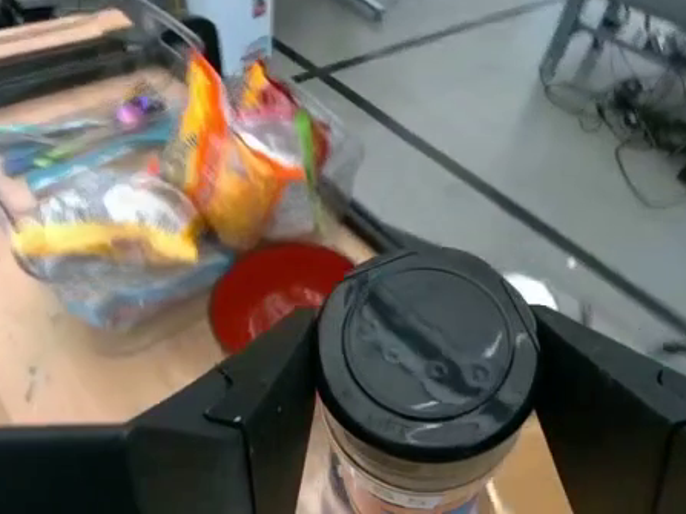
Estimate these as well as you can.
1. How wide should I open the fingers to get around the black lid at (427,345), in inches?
roughly 1.5 inches
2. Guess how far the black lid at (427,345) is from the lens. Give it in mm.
roughly 89 millimetres
